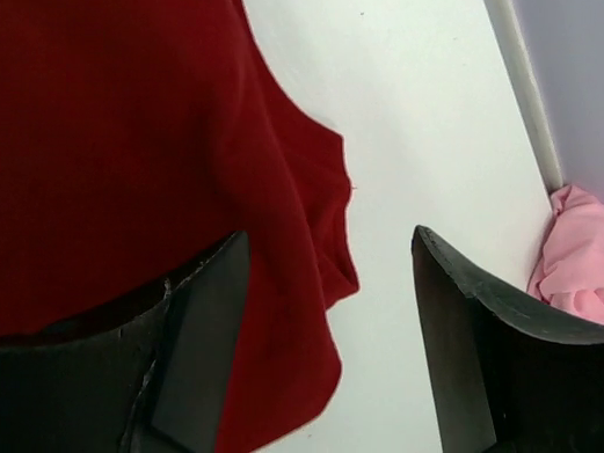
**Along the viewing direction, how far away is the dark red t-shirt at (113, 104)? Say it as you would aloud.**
seven inches

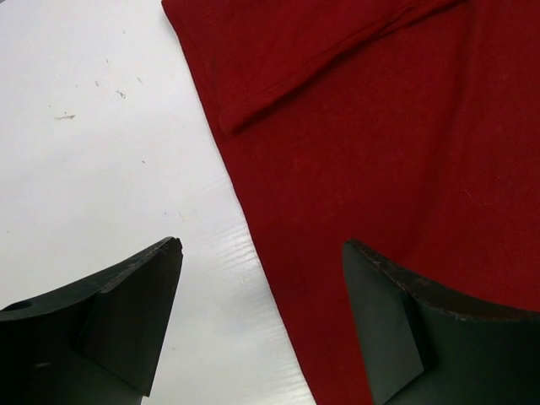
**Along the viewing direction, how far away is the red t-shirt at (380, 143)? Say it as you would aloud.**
nine inches

